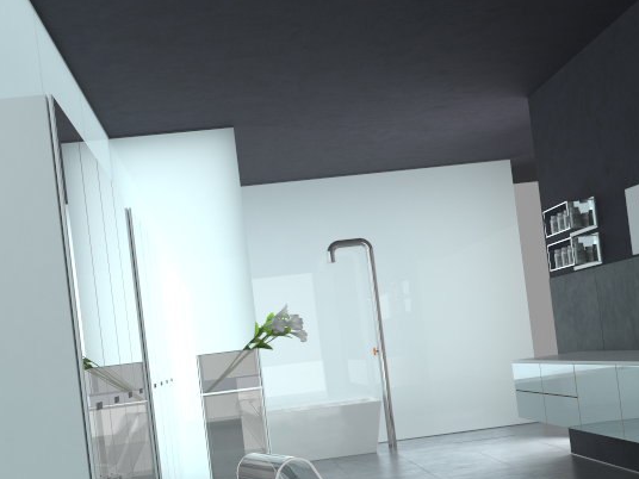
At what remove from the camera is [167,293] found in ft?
35.2

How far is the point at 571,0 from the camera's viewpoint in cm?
803

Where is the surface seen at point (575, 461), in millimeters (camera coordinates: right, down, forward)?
(2531, 2197, 10247)

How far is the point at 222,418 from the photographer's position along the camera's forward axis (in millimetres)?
9870

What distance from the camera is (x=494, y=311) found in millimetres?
14886

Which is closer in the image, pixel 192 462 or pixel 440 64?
pixel 440 64

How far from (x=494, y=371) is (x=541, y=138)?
15.9 ft

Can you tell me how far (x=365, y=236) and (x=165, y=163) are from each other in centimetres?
460

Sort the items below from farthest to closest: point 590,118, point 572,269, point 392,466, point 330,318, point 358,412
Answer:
point 330,318 > point 358,412 > point 392,466 > point 572,269 > point 590,118

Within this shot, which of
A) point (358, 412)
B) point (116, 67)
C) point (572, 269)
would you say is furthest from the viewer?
point (358, 412)

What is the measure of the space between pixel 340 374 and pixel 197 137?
4.93 metres

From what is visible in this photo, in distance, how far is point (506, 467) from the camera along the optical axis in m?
10.4

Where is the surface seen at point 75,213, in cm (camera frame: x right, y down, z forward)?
(-105, -11, 462)

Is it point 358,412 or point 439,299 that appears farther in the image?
point 439,299

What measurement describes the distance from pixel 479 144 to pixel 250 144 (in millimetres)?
3323

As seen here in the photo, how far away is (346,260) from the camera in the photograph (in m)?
14.8

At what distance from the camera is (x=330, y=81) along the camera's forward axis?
9639mm

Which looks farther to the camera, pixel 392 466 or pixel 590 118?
pixel 392 466

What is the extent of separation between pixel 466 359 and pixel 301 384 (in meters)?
2.37

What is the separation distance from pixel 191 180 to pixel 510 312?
591cm

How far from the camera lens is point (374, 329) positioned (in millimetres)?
13999

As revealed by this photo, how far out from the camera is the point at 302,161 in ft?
44.2

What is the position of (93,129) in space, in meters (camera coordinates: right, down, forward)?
(-2.01, -0.97, 9.60)
